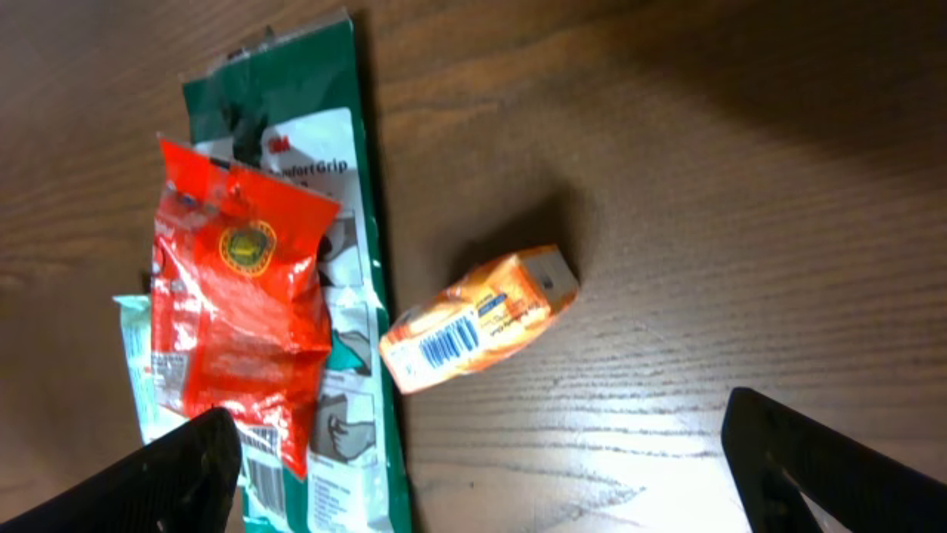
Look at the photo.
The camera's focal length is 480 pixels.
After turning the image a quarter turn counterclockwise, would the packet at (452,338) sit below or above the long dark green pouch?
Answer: above
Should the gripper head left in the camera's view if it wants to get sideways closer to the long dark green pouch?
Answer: yes
